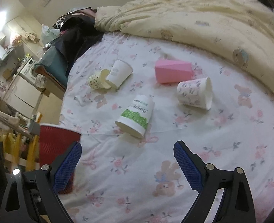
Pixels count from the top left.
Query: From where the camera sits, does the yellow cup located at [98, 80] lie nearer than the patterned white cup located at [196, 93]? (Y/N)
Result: N
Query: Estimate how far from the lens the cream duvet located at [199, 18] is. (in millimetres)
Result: about 298 millimetres
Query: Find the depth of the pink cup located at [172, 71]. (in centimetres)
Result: about 28.3 centimetres
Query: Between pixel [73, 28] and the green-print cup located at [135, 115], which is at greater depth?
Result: pixel [73, 28]
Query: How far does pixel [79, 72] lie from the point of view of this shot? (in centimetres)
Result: about 53.3 centimetres
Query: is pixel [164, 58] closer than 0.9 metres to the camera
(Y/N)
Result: Y
